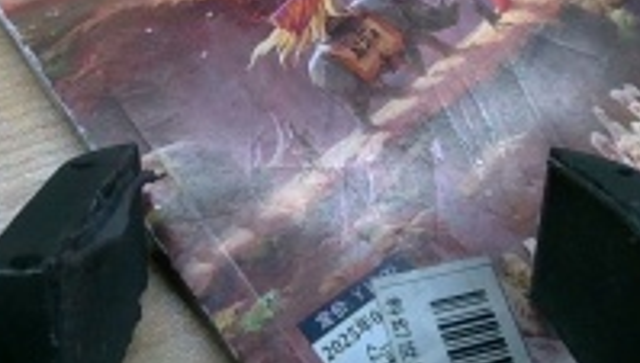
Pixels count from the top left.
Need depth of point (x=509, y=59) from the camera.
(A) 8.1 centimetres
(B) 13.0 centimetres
B
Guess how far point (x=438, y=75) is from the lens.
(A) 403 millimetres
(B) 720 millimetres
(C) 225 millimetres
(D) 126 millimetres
D
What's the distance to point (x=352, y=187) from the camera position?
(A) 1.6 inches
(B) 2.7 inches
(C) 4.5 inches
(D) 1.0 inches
C
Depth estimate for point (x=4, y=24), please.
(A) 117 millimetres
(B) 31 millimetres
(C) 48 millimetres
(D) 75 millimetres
A
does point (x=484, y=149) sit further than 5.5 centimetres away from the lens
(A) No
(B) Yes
B
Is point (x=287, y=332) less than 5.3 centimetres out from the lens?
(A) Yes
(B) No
B
